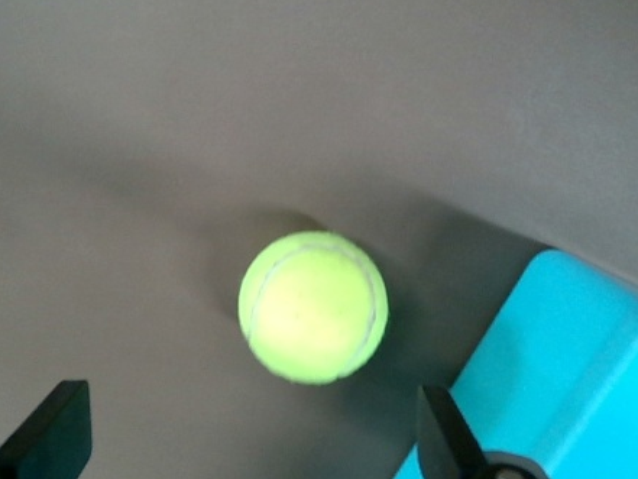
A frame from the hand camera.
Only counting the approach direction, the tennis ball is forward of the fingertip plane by 7cm.
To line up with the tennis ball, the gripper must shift right.
